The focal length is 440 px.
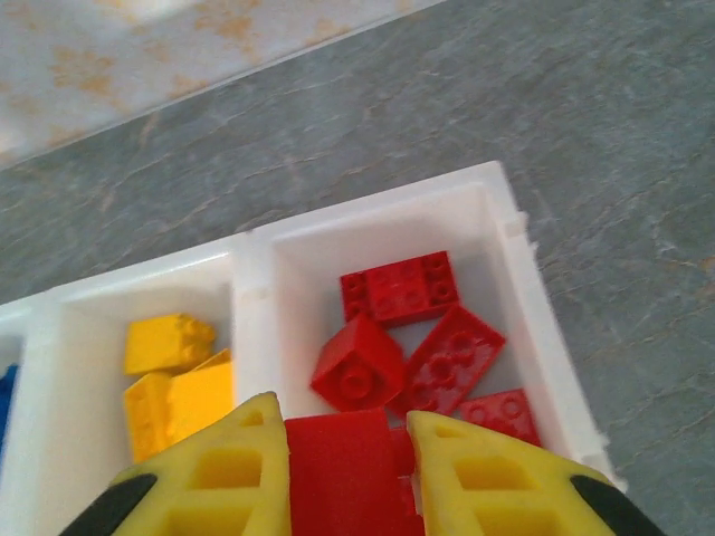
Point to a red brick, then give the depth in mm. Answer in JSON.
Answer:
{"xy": [349, 471], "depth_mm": 77}

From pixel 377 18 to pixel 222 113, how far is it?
15.4 cm

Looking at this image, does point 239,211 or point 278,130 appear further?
point 278,130

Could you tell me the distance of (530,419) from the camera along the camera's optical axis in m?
0.199

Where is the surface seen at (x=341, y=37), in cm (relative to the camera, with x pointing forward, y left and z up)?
(37.3, 1.8, 19.5)

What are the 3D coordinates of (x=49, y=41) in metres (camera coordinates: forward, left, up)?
(0.355, 0.256, 0.183)

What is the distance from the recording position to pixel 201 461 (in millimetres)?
68

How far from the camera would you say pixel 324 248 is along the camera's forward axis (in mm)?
214

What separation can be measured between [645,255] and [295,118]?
10.11 inches

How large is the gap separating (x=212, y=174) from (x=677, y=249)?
314 mm

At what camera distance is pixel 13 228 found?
15.16 inches

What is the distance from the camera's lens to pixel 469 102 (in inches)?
11.94

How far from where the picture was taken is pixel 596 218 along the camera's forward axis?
0.248 meters

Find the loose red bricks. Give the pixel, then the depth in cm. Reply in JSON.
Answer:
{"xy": [449, 360], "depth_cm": 21.9}

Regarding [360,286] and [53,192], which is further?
[53,192]

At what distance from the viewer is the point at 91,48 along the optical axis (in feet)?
1.200

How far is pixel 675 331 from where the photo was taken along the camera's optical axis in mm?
216

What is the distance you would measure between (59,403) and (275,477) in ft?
0.670
